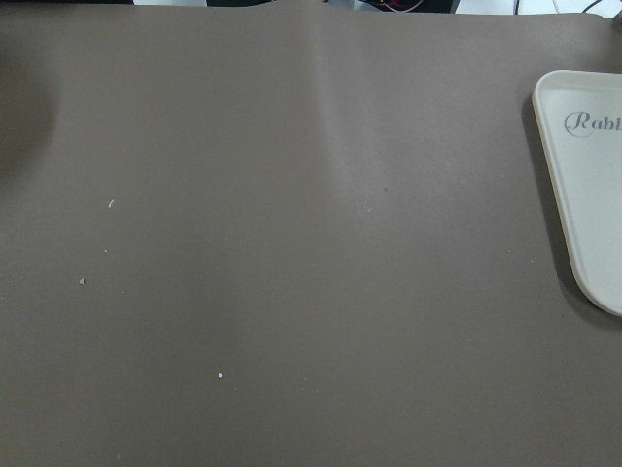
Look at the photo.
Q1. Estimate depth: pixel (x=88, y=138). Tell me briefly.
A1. Along the camera's viewing axis, pixel (x=88, y=138) is 13.7 inches out.

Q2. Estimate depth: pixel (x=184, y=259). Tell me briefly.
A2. Along the camera's viewing axis, pixel (x=184, y=259) is 12.4 inches out.

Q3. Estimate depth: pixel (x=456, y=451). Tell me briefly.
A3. Along the camera's viewing axis, pixel (x=456, y=451) is 11.1 inches out.

